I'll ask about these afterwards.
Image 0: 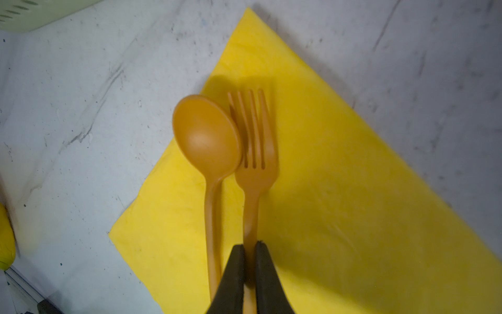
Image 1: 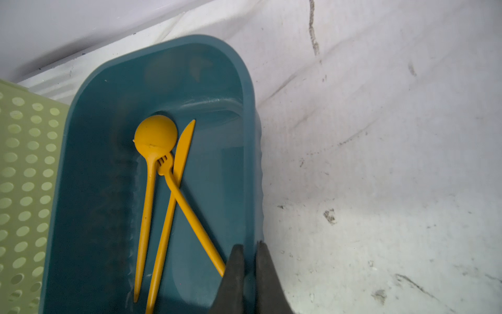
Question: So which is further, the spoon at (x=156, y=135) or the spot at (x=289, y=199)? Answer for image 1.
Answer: spoon at (x=156, y=135)

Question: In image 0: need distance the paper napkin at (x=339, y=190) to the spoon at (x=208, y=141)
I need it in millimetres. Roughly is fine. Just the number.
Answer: 66

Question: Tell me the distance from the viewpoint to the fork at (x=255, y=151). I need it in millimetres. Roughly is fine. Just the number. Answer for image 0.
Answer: 89

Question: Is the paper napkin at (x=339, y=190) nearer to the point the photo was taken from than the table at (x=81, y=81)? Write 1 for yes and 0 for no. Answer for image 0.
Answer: 1

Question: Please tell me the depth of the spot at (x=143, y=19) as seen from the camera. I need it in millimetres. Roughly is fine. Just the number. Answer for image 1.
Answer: 253

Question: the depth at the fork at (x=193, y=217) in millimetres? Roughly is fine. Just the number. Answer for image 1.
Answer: 158

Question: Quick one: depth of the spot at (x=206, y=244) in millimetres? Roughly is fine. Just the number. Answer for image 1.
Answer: 151

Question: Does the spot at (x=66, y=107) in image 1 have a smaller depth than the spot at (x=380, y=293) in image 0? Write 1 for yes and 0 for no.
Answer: 0

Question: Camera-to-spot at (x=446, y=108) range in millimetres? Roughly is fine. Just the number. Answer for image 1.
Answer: 121

